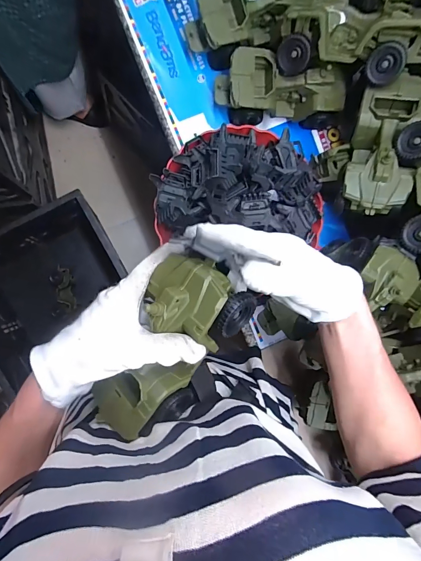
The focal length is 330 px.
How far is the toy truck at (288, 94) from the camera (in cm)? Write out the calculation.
Endpoints: (216, 77), (344, 103)
True size ≈ 19.0 cm
Size in the image = √((344 − 216)² + (103 − 77)²) = 131 px
Depth = focal length × true size / size in the image = 330 × 19.0 / 131 = 47.9 cm
